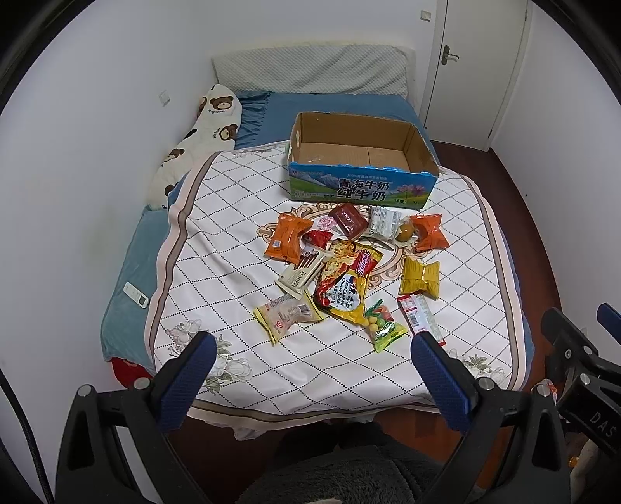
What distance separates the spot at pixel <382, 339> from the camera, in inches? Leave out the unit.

16.3

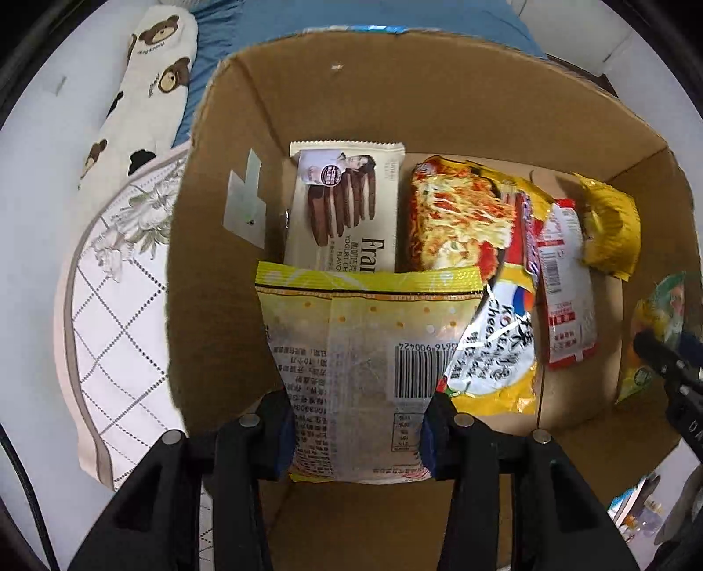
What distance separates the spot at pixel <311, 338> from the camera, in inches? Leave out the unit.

3.4

